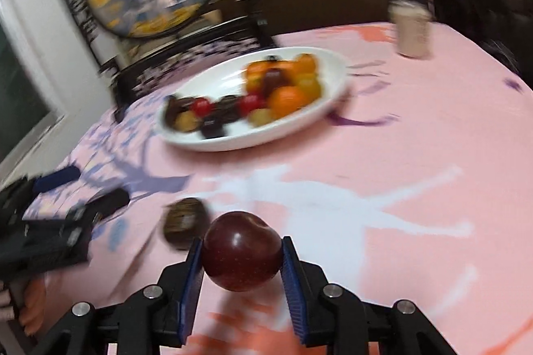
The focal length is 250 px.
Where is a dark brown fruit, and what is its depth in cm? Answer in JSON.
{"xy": [241, 248], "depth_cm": 10.2}
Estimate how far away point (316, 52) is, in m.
0.320
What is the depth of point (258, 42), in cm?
49.0
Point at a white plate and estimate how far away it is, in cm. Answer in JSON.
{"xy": [223, 79], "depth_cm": 39.0}
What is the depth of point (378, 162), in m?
0.183
